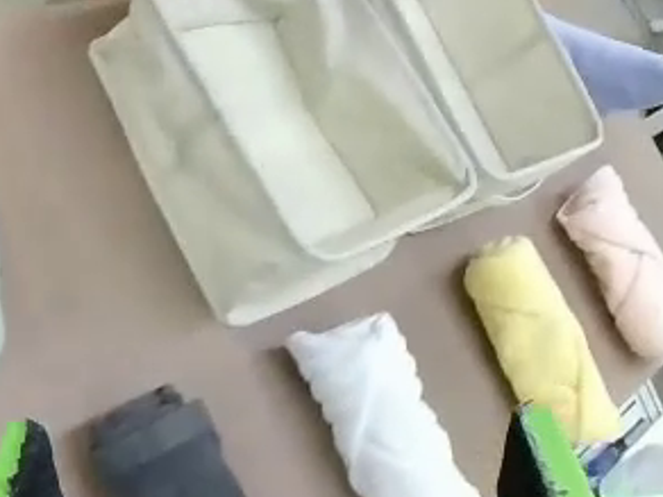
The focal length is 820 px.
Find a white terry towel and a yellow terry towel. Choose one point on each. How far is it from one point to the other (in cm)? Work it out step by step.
White terry towel: at (359, 368), depth ≈ 63.0 cm
Yellow terry towel: at (536, 334), depth ≈ 75.6 cm
Offset in the image plane ≈ 18.9 cm
Depth offset = 75.6 - 63.0 = 12.6 cm
Straight-line distance = √(offset in the image plane² + depth offset²) = √(18.9² + 12.6²) = 22.7 cm
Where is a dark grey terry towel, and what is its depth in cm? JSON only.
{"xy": [166, 477], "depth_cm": 52.8}
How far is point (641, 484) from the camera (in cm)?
101.7
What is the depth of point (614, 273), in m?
0.882
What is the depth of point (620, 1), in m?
3.548
